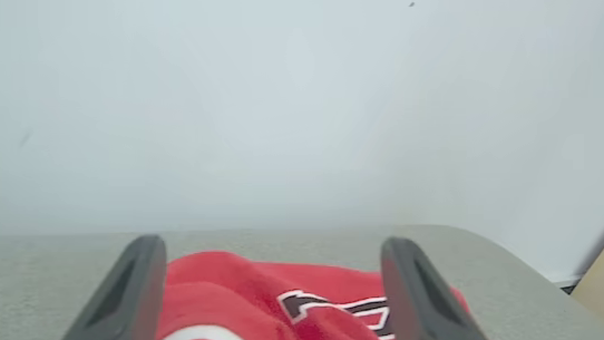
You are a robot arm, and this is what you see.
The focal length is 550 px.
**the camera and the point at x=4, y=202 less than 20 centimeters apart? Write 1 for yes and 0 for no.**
0

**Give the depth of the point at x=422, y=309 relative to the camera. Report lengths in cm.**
Somewhere near 8.6 centimeters.

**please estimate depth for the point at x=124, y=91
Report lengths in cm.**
The camera is 49.5 centimeters from the point at x=124, y=91.

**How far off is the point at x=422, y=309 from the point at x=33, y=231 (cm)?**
Straight line: 51.2 centimeters.

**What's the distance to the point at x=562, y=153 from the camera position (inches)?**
About 39.7 inches from the camera.

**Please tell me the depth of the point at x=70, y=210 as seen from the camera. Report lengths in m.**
I'd say 0.522 meters.

